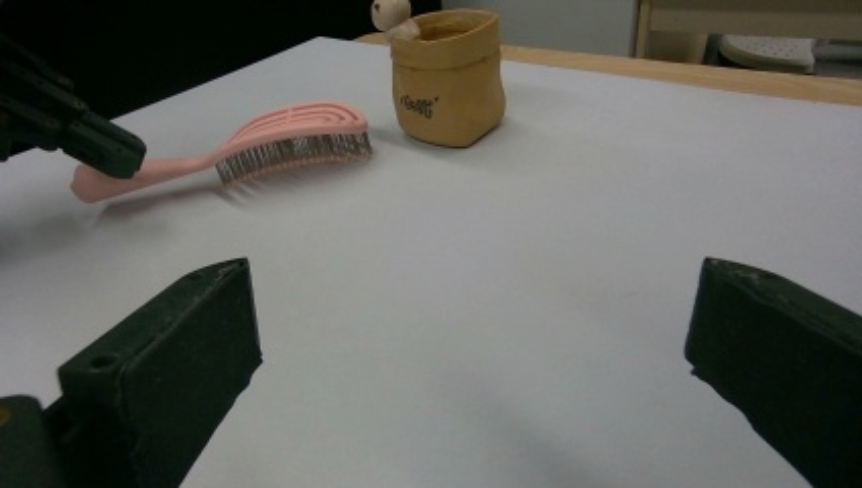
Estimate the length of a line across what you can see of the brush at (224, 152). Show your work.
Physical size ≈ 22.0 cm
Edges: (72, 182), (366, 125)
Size in the image = √((366 − 72)² + (182 − 125)²) = 299 px
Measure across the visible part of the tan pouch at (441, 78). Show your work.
Physical size ≈ 7.5 cm
Edges: (392, 80), (498, 76)
Size in the image = √((498 − 392)² + (80 − 76)²) = 106 px
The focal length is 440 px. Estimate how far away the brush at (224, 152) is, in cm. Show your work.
Depth = focal length × physical size ÷ size in the image = 440 × 22.0 ÷ 299 = 32.4 cm
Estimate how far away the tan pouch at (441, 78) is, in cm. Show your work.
Depth = focal length × physical size ÷ size in the image = 440 × 7.5 ÷ 106 = 31.1 cm
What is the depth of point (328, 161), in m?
0.340
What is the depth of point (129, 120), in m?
0.506
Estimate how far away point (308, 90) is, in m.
0.485
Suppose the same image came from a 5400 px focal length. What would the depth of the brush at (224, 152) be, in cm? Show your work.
Depth = focal length × physical size ÷ size in the image = 5400 × 22.0 ÷ 299 = 397.3 cm
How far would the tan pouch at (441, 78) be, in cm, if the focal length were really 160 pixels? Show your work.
Depth = focal length × physical size ÷ size in the image = 160 × 7.5 ÷ 106 = 11.3 cm
